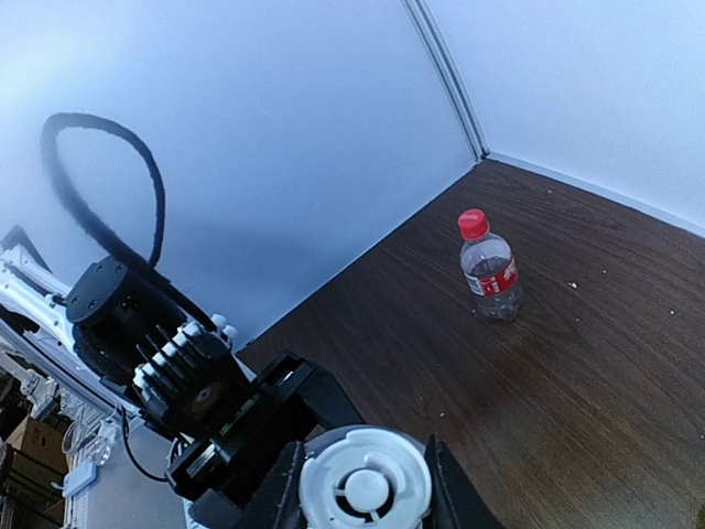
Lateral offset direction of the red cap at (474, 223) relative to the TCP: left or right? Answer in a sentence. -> With the gripper as reference, the red cap at (474, 223) sits to the right.
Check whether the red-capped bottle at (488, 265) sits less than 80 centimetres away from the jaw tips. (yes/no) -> yes
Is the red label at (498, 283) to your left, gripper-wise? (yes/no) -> no
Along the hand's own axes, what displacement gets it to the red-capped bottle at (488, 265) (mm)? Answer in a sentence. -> The fingertips will meet the red-capped bottle at (488, 265) after a gripper-frame move of 140 millimetres to the right, 73 millimetres down and 296 millimetres forward.
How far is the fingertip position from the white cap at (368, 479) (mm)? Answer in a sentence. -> From the fingertips, the distance to the white cap at (368, 479) comes to 17 millimetres.
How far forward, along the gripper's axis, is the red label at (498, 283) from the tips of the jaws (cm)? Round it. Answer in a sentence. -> Depth-wise, along the approach, the red label at (498, 283) lies in front of the fingers by 30 centimetres.
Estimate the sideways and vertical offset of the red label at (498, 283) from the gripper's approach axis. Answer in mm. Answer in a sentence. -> In the gripper's frame, pointing the fingers straight at the red label at (498, 283) calls for a shift of 156 millimetres to the right and 96 millimetres down.
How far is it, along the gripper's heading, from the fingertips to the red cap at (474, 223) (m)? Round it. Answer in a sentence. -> The approach depth from the fingertips to the red cap at (474, 223) is about 0.30 metres.
